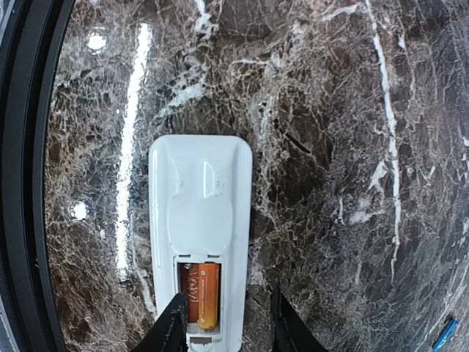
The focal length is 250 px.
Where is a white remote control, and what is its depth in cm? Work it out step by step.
Position in the image: (199, 220)
Endpoints: (151, 243), (248, 243)
Size in the image = 248 − 151 = 97 px
Physical size ≈ 4.7 cm
Distance = focal length × physical size / size in the image = 250 × 4.7 / 97 = 12.1 cm
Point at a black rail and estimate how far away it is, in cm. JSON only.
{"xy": [22, 176], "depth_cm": 12.0}
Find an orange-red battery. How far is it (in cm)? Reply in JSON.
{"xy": [207, 295], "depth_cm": 11.8}
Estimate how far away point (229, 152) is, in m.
0.112
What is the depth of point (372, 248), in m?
0.144
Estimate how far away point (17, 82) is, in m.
0.112
